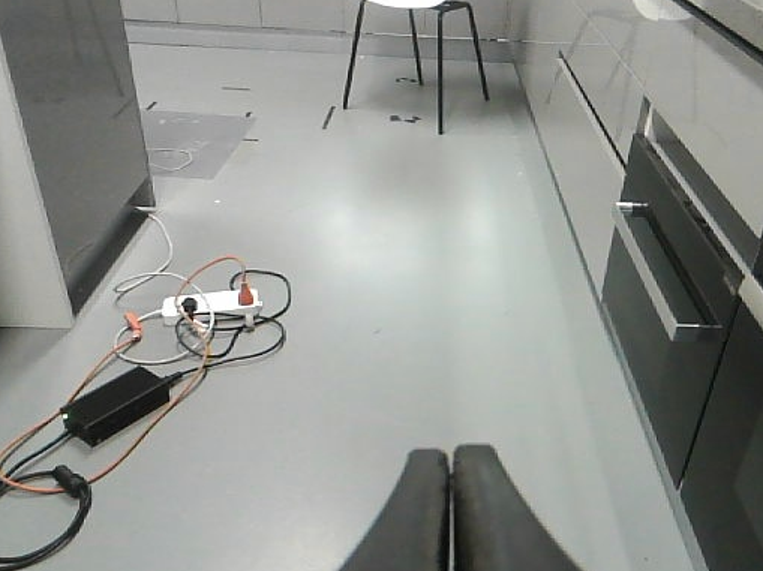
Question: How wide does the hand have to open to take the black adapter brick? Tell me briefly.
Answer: Roughly 0.3 feet.

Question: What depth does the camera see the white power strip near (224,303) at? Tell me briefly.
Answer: Depth: 5.7 feet.

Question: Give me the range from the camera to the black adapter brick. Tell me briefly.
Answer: 4.6 feet from the camera.

